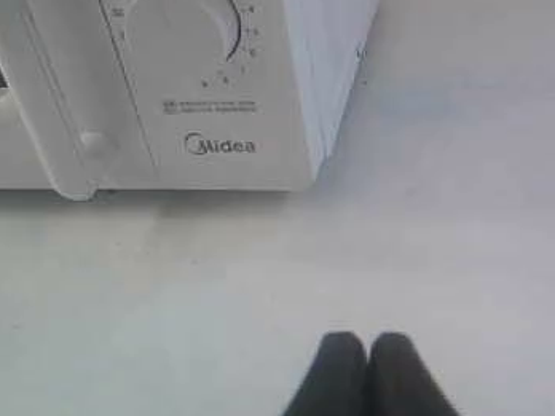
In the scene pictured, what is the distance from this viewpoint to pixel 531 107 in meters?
0.45

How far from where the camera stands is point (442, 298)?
0.34 metres

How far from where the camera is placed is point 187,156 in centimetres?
39.0

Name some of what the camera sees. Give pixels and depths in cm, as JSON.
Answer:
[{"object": "dial panel", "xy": [187, 19], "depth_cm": 32.7}]

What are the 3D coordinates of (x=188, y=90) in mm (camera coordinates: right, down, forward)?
(-40, -53, 359)

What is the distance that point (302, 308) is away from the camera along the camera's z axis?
0.34 metres

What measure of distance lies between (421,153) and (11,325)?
8.69 inches

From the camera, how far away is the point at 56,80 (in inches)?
14.25

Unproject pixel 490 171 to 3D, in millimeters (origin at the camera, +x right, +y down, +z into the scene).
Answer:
(112, -19, 404)

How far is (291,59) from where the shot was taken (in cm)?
34.6

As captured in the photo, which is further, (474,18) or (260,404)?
(474,18)

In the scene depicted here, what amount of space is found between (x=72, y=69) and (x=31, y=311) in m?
0.11

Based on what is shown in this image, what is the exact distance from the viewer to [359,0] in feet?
1.67

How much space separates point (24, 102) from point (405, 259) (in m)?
0.18

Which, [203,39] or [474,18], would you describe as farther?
[474,18]

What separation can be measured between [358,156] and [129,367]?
6.78 inches

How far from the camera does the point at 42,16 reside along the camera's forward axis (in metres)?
0.34

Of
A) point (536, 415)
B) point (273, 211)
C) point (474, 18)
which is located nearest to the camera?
point (536, 415)
